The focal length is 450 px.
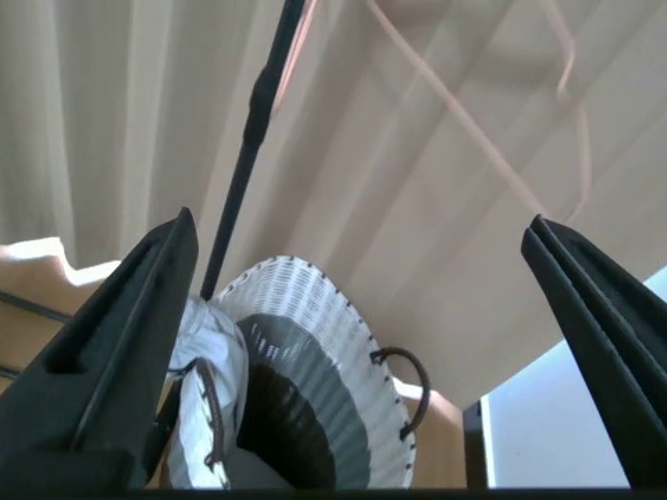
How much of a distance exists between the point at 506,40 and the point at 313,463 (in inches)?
33.90

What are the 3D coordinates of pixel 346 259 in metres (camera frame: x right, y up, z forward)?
(0.030, -0.020, 1.009)

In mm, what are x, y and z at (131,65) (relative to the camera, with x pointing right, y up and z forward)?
(-332, 303, 738)

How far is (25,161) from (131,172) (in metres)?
0.211

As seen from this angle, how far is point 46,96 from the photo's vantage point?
2.660ft

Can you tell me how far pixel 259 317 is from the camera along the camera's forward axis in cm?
92.0

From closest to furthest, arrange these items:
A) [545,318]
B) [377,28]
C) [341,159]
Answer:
[377,28], [341,159], [545,318]

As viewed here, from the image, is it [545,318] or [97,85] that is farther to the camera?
[545,318]

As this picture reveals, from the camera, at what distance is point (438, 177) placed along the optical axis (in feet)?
2.755

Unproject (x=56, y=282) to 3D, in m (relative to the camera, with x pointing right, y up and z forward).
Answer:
(-0.656, -0.077, 1.060)

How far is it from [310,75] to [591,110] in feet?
1.507

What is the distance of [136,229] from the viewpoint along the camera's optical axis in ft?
3.363

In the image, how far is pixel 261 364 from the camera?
1.001 m

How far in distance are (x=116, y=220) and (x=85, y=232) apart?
4.36 inches

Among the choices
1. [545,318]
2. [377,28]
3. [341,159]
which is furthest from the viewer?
[545,318]

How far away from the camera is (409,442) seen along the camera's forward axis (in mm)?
665

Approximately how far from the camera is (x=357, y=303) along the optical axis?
1112mm

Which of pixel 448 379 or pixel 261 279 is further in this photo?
pixel 448 379

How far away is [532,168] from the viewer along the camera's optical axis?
0.819 meters

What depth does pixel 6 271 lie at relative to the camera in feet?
3.394

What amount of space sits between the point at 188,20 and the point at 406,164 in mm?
429

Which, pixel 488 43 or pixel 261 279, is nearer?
pixel 488 43

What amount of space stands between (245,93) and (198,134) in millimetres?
137
